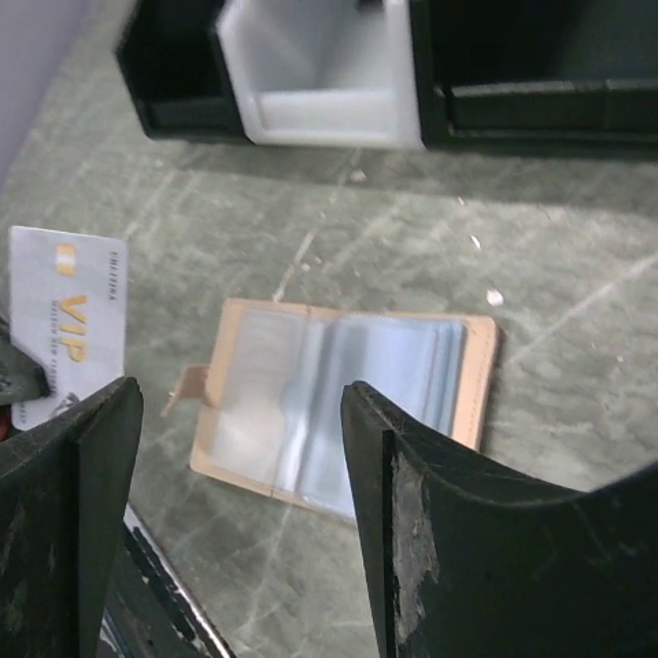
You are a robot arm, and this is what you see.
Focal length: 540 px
How far forward of the tool tip is the silver-grey credit card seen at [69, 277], along the tool axis?
Around 6.0 cm forward.
Must the end effector translate rightward to align with the silver-grey credit card? Reply YES or NO.
NO.
